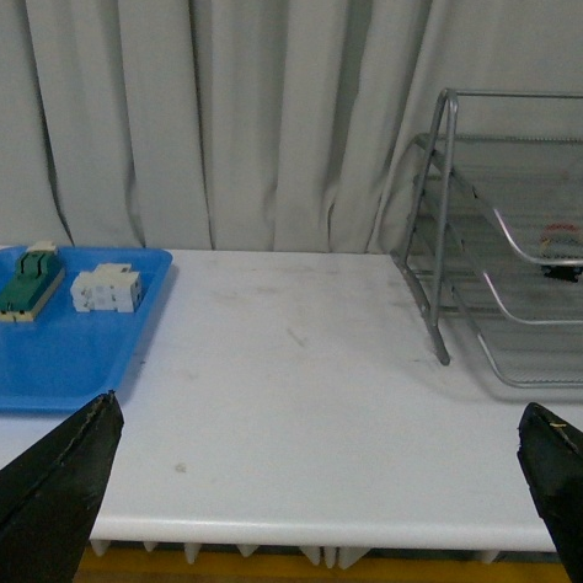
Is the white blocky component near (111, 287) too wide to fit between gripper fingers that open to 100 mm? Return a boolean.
false
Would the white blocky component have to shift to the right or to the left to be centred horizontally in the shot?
right
